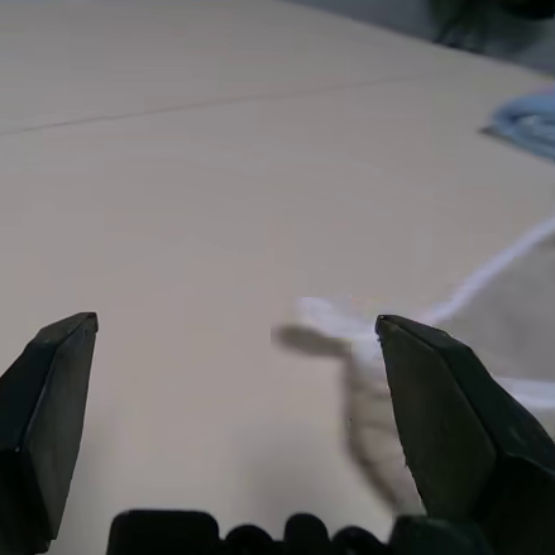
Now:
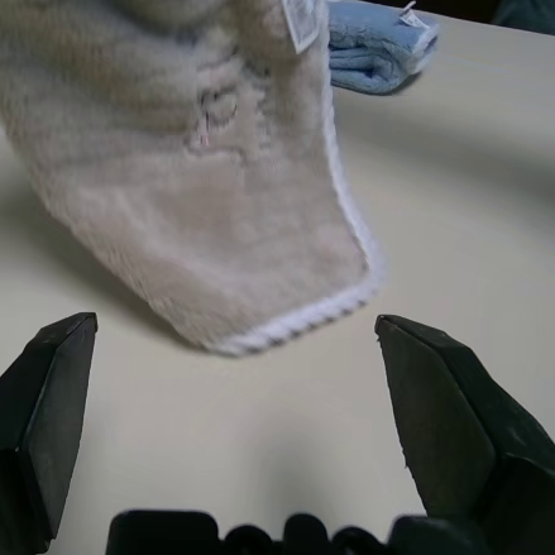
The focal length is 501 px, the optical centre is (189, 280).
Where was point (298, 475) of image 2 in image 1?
out of view
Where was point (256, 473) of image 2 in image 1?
hidden
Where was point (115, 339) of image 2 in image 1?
[370, 356]
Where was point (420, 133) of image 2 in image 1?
out of view
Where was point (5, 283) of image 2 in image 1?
[268, 281]
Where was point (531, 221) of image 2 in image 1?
out of view
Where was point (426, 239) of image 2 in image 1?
out of view
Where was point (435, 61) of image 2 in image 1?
out of view
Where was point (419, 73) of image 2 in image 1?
out of view
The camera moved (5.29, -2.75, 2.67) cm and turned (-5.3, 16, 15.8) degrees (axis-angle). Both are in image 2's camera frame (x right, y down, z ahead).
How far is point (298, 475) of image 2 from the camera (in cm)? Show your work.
In image 1: out of view, so can't triangulate
Depth ≈ 17.6 cm
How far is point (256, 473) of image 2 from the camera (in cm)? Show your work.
In image 1: hidden, so can't triangulate
Depth ≈ 17.5 cm
